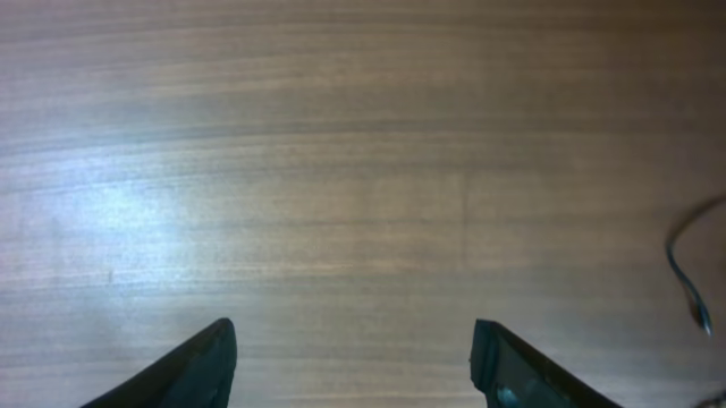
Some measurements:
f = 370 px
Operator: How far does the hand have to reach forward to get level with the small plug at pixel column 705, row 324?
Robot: approximately 0.210 m
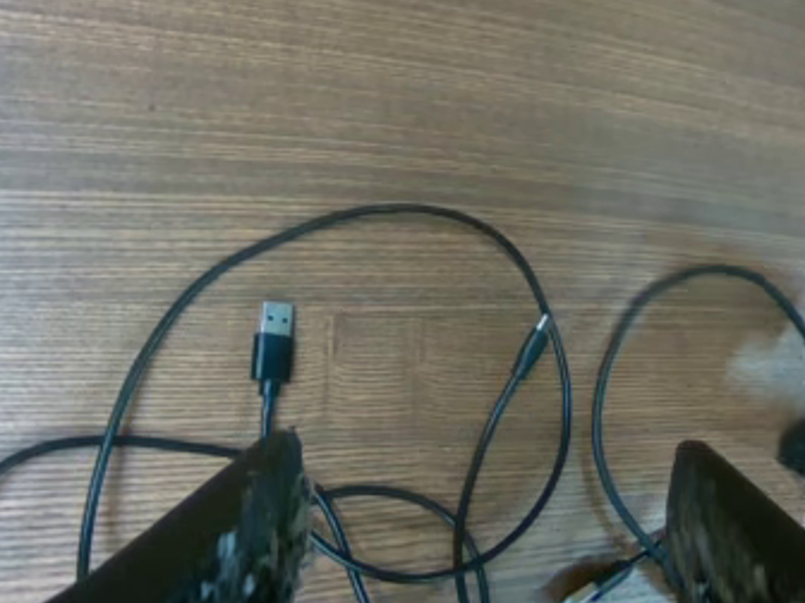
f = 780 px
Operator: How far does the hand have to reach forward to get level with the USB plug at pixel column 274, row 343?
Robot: approximately 0.164 m
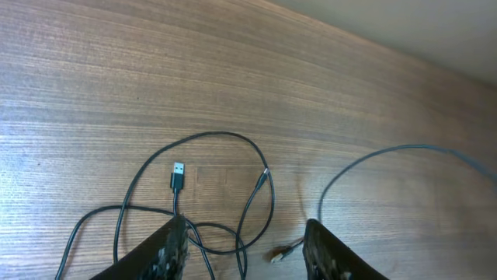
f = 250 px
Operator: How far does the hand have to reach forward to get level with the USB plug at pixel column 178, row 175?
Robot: approximately 0.167 m
